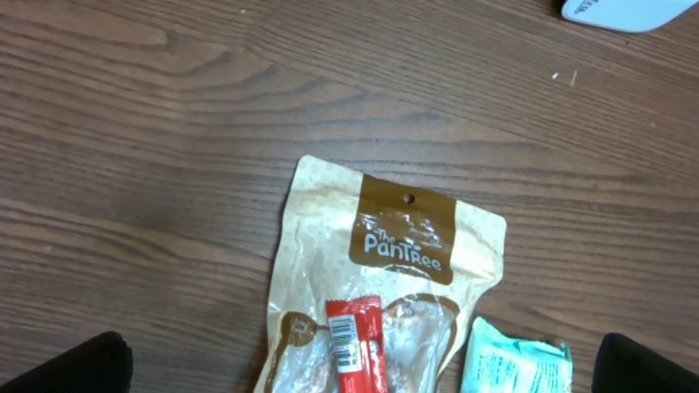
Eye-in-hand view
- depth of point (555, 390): 6.7 centimeters
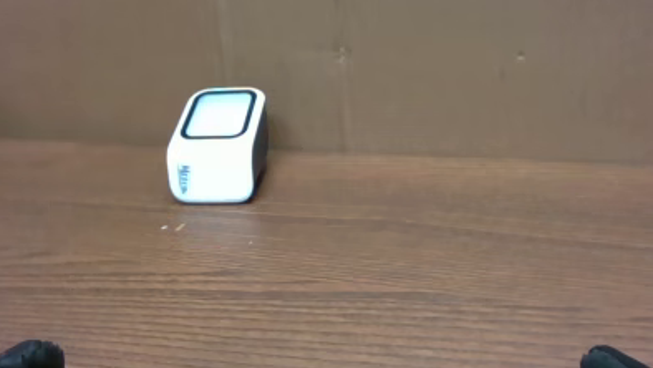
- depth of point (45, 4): 69.5 centimeters
